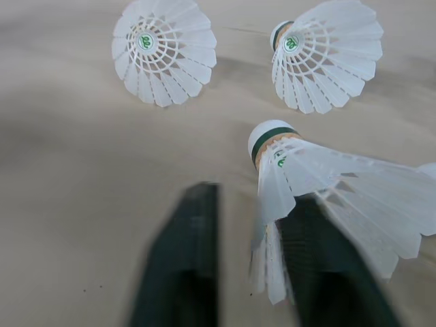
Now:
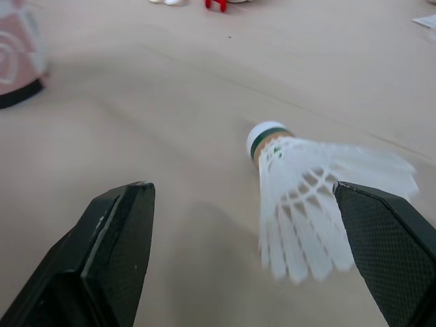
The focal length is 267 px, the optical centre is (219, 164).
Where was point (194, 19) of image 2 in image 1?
out of view
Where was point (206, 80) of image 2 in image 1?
[98, 18]
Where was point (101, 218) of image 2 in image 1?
on the gripper
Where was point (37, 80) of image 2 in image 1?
out of view
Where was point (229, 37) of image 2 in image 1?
out of view
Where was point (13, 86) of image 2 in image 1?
out of view
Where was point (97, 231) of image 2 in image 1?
on the gripper
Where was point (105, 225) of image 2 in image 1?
on the gripper
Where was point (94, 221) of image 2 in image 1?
on the gripper
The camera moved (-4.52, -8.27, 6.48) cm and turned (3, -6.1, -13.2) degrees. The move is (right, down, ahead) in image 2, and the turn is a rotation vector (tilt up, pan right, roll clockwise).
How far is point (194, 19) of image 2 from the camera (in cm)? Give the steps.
Match in image 1: out of view, so can't triangulate
Estimated depth ≈ 29.3 cm
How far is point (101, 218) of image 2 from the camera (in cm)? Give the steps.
Match in image 1: it moves with the camera, so can't triangulate
Estimated depth ≈ 6.6 cm
